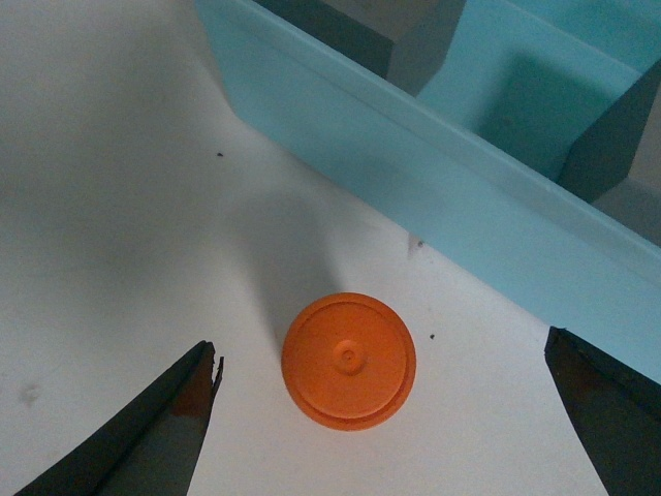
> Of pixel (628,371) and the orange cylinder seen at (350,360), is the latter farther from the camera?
yes
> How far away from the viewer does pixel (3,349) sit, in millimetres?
I'd say 203 millimetres.
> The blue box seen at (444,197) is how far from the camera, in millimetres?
192 millimetres from the camera.
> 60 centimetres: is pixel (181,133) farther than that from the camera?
no
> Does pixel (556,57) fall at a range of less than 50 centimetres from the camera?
yes
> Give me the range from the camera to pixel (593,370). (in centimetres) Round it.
8 centimetres, roughly.
